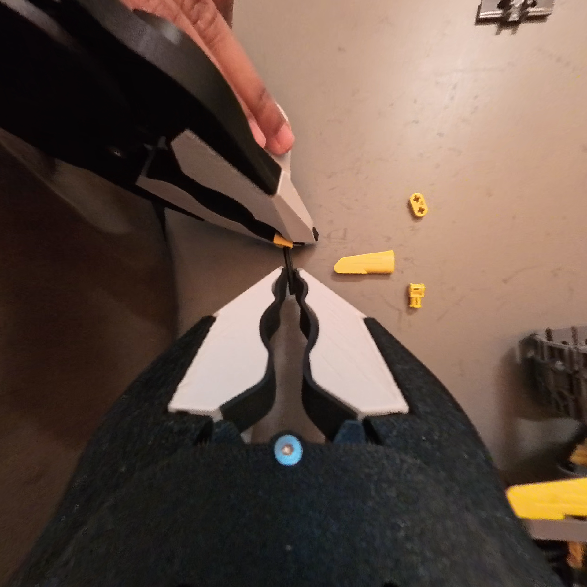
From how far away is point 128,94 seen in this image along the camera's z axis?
0.07 metres

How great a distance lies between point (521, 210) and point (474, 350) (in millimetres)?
92

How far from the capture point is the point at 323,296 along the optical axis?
10.8 cm

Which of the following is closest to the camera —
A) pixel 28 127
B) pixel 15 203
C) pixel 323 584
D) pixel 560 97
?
pixel 323 584

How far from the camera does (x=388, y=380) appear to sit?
0.235 feet

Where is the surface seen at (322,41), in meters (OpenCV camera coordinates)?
(0.020, -0.174, 0.169)

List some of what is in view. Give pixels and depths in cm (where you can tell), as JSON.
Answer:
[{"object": "grey assembly", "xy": [552, 368], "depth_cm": 12.8}, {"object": "table", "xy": [444, 111], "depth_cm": 15.7}, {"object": "yellow connector", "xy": [416, 295], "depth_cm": 16.0}, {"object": "short black axle", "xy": [288, 265]}, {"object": "small yellow two-hole link", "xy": [418, 204], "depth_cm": 15.9}, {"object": "yellow beam", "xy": [283, 240], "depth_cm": 15.2}]

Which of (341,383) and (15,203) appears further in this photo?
(15,203)

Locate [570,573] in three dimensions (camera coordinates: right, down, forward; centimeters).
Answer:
(10.6, 10.8, 9.5)

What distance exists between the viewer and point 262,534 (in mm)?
41

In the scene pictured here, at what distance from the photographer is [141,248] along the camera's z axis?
0.17 m

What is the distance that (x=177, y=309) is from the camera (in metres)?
0.20

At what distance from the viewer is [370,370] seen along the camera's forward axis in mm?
74

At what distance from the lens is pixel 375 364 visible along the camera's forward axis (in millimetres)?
76

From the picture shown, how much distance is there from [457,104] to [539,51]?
50 millimetres

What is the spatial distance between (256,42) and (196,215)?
14.2 cm

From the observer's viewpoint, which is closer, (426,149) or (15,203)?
(15,203)

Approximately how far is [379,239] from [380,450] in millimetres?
142
